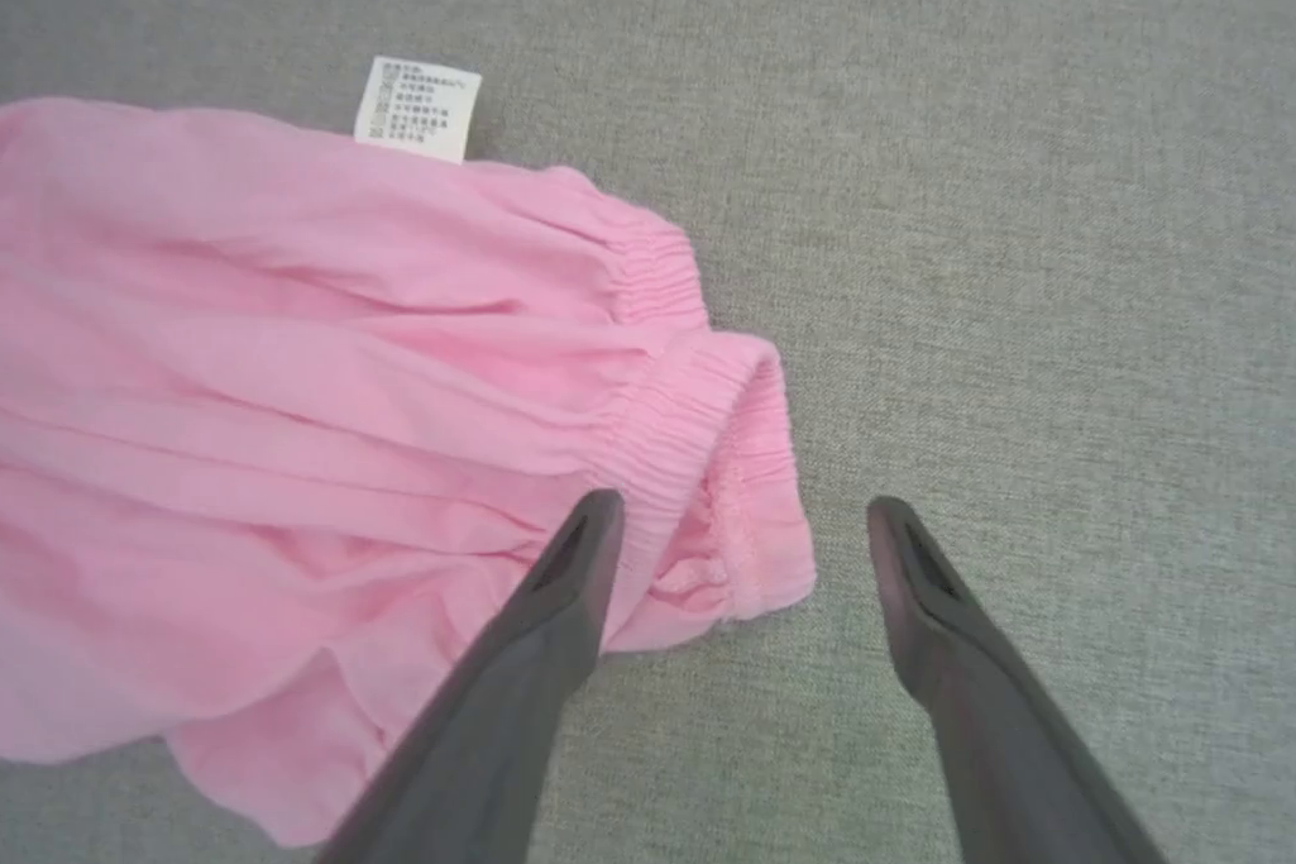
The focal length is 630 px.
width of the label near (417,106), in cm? 2.6 cm
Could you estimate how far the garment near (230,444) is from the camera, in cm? 12.9 cm
